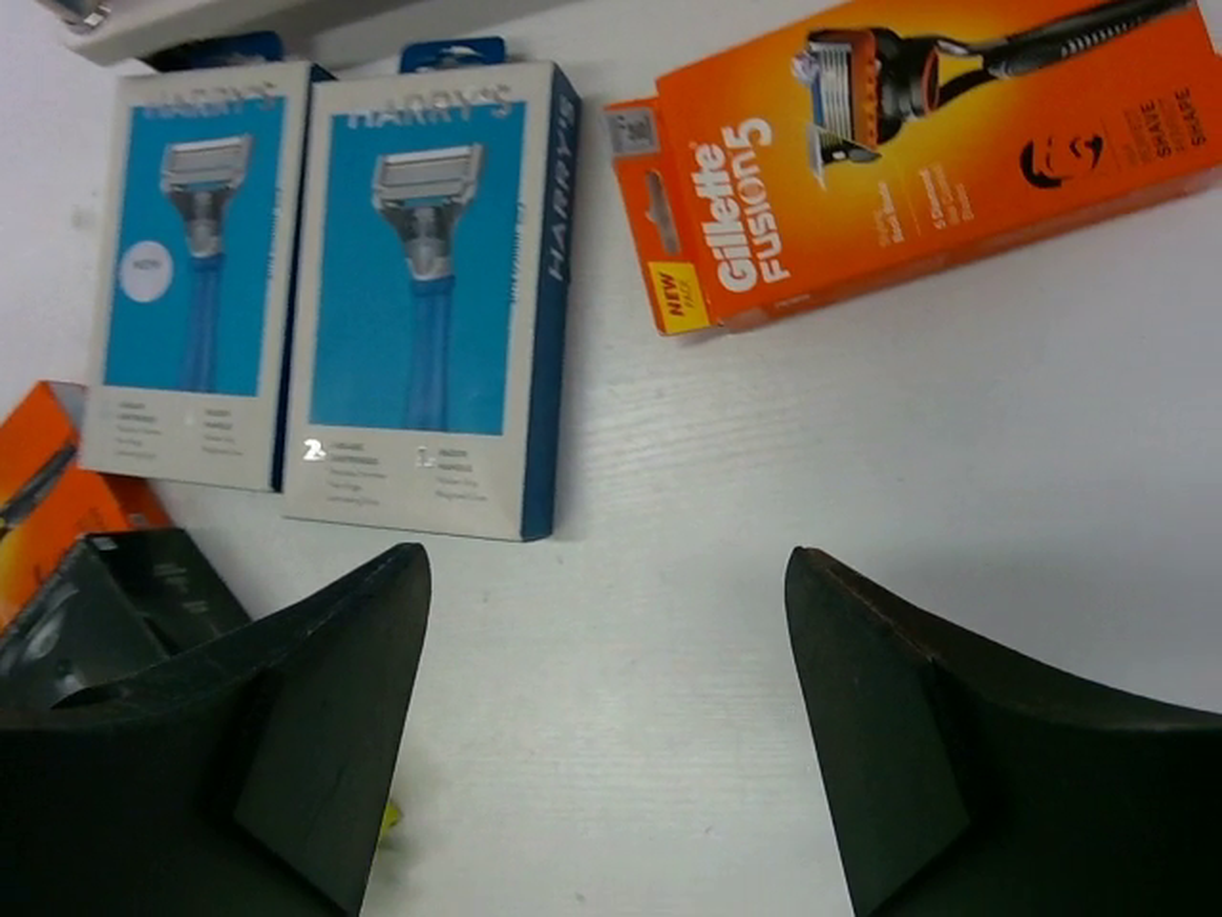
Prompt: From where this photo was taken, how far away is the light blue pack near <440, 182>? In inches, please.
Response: approximately 12.0 inches

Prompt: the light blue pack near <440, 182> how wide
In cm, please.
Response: approximately 11.5 centimeters

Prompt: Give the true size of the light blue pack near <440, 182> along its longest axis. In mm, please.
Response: approximately 186 millimeters

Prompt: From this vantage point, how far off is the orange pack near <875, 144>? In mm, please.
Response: approximately 265 millimeters

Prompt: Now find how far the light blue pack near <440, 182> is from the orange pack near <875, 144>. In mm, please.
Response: approximately 168 millimeters

